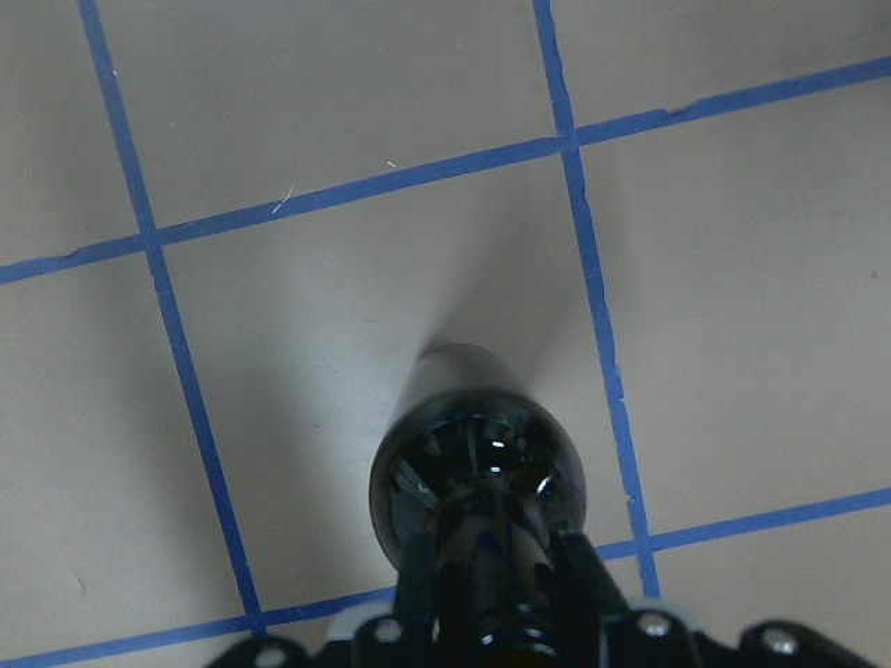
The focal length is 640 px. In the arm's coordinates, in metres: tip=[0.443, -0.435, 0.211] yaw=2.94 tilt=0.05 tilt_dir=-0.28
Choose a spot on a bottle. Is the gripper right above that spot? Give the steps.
Bottle: pixel (481, 489)
Spot straight below the gripper: (497, 571)
Gap right in the image ~ -0.004 m
Gap up in the image ~ 0.009 m
Image right, in the arm's axes = (cos(yaw), sin(yaw)) = (cos(2.94), sin(2.94)) = (-0.980, 0.200)
Image up, in the arm's axes = (-sin(yaw), cos(yaw)) = (-0.200, -0.980)
Move = gap right * image right + gap up * image up = -0.004 * (-0.980, 0.200) + 0.009 * (-0.200, -0.980) = (0.002, -0.010) m
New position = tip + move = (0.443, -0.435) + (0.002, -0.010) = (0.445, -0.445) m
Length of the move = sqrt(0.002**2 + (-0.010)**2) = 0.010 m
Lined up (within 0.02 m)? 0.010 < 0.02, so yes
